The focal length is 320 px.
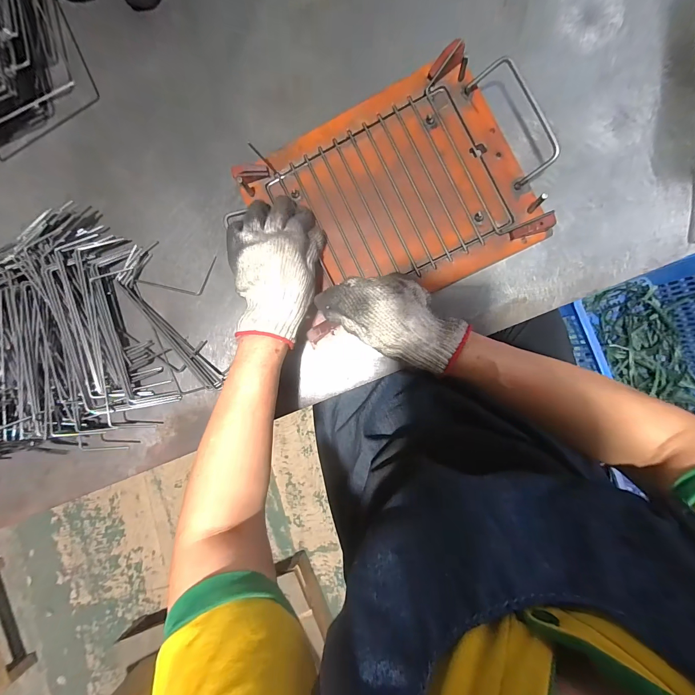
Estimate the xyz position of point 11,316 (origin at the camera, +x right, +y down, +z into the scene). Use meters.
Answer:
(-0.434, -0.040, 0.416)

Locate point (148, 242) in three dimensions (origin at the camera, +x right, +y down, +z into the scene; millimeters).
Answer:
(-277, -146, 447)

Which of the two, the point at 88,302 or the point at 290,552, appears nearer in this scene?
the point at 88,302

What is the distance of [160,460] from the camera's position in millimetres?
442

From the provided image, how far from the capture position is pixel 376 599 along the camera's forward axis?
22.3 cm

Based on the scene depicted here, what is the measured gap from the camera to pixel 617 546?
0.665 feet

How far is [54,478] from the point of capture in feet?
1.50

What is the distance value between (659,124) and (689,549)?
44.1 centimetres

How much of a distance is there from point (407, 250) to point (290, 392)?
23.4 cm

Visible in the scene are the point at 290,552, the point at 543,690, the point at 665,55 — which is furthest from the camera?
the point at 290,552

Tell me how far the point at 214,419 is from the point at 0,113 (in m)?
0.57

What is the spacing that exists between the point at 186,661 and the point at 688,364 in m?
1.36

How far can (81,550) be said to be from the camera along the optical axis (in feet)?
4.06

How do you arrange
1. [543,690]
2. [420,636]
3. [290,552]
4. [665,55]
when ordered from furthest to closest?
1. [290,552]
2. [665,55]
3. [420,636]
4. [543,690]

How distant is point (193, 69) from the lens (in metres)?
0.45

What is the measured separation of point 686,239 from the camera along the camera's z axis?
0.36m

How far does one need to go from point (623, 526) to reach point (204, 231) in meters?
0.51

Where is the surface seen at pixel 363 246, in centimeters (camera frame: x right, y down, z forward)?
(1.9, -12.3, 39.2)

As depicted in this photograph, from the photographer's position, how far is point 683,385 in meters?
0.95

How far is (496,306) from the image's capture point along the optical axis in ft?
1.27

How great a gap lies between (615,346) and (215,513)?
1.16 metres

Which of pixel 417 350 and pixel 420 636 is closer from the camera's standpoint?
pixel 420 636

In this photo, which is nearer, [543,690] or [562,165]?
[543,690]
